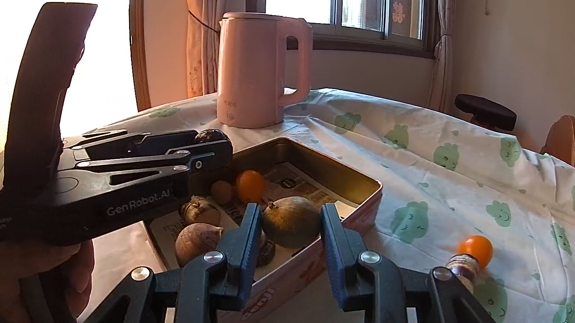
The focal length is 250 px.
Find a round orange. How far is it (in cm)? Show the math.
Pixel: (251, 184)
Opposite edges: (236, 187), (264, 185)
Size in pixels = √((264 − 236)² + (187 − 185)²) = 28 px
Physical size ≈ 3.0 cm
Distance = focal length × physical size / size in pixels = 250 × 3.0 / 28 = 26.8 cm
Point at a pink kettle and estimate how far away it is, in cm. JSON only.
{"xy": [251, 99], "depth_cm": 43.9}
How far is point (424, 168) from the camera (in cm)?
32.5
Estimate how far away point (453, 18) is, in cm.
165.8
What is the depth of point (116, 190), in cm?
8.1
